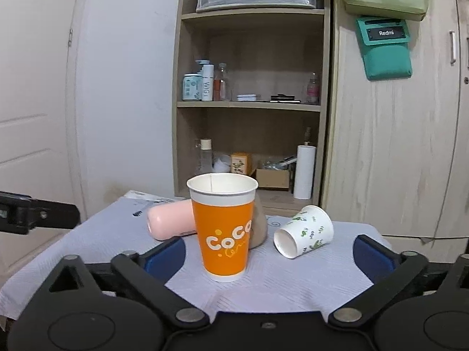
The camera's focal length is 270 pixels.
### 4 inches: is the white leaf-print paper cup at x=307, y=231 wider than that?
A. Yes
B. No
B. No

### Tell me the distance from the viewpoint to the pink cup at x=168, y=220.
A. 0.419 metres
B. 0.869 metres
A. 0.419 metres

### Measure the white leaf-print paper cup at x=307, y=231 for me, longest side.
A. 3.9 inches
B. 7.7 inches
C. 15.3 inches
A. 3.9 inches

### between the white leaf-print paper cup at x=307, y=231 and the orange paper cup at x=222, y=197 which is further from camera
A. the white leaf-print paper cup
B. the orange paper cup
A. the white leaf-print paper cup

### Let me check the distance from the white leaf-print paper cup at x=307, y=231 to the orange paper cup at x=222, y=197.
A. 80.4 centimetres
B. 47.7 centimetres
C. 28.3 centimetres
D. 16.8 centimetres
D. 16.8 centimetres

